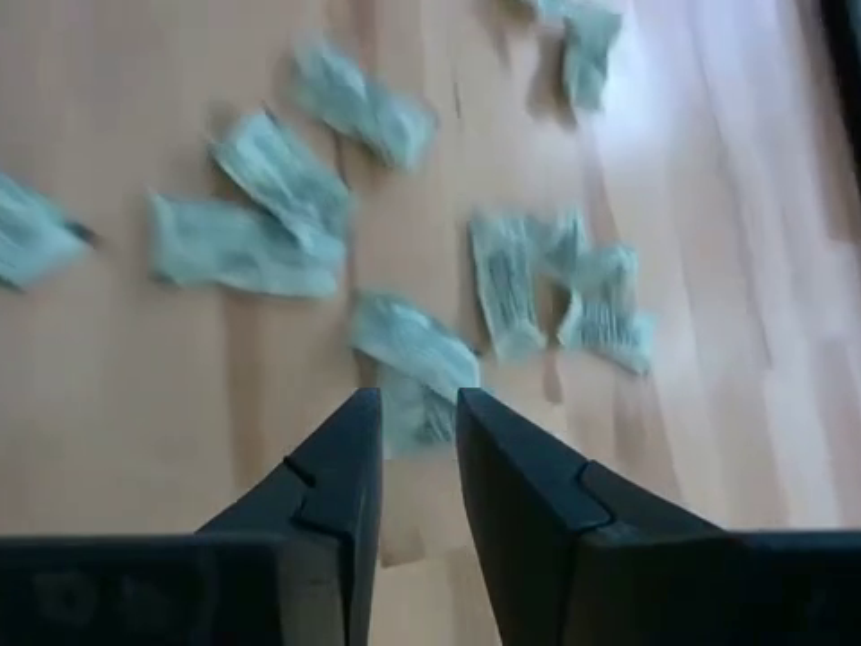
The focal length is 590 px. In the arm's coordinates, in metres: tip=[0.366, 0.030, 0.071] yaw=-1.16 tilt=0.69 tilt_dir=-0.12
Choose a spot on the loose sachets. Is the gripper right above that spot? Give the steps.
Loose sachets: pixel (280, 173)
Spot straight below the gripper: (306, 432)
Error right in the picture ≈ -0.013 m
Error up in the picture ≈ 0.082 m
Picture right, in the arm's axes = (cos(yaw), sin(yaw)) = (cos(-1.16), sin(-1.16)) = (0.399, -0.917)
Picture up, in the arm's axes = (-sin(yaw), cos(yaw)) = (0.917, 0.399)
Move = error right × picture right + error up × picture up = -0.013 × (0.399, -0.917) + 0.082 × (0.917, 0.399) = (0.070, 0.045) m
Goal = tip + move = (0.366, 0.030) + (0.070, 0.045) = (0.436, 0.075) m
Length of the move = √(0.070² + 0.045²) = 0.083 m
Lined up (within 0.02 m)? 0.083 ≥ 0.02, so no
